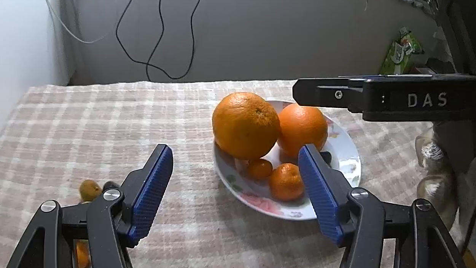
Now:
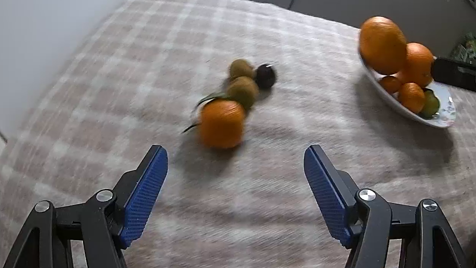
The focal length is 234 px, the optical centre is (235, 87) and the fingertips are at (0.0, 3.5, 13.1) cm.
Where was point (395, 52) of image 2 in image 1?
[251, 140]
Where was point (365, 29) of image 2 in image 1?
[214, 117]
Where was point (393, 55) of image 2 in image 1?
[249, 144]
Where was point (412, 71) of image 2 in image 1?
[290, 144]
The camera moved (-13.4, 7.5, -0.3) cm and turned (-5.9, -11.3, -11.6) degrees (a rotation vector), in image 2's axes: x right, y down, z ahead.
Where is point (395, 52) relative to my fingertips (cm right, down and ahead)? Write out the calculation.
In image 1: (251, 140)
Lens distortion: too large to triangulate
Depth ≈ 22.2 cm
Right of the camera ≈ 18.4 cm
Down from the camera ≈ -4.0 cm
Offset = (right, down, depth) - fingertips = (18.4, -4.0, 22.2) - (0.0, 3.5, 13.1) = (18.4, -7.5, 9.1) cm
Between the fingers? no
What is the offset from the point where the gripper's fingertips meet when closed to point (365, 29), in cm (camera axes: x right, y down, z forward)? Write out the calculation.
In image 1: (214, 117)
Lens distortion: too large to triangulate
Depth ≈ 24.6 cm
Right of the camera ≈ 15.6 cm
Down from the camera ≈ -6.9 cm
Offset = (right, down, depth) - fingertips = (15.6, -6.9, 24.6) - (0.0, 3.5, 13.1) = (15.6, -10.4, 11.5) cm
Between the fingers? no
